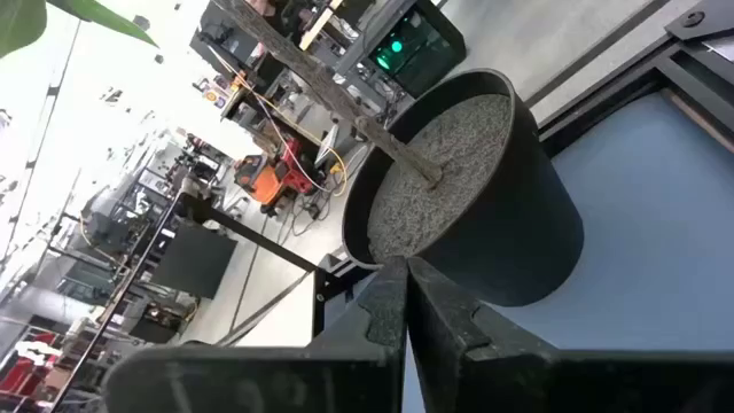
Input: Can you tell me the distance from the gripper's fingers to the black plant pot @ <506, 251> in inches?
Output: I estimate 3.7 in.
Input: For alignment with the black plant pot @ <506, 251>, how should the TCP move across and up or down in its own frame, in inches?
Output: Move the gripper 2.2 in to the right and 1.2 in down.
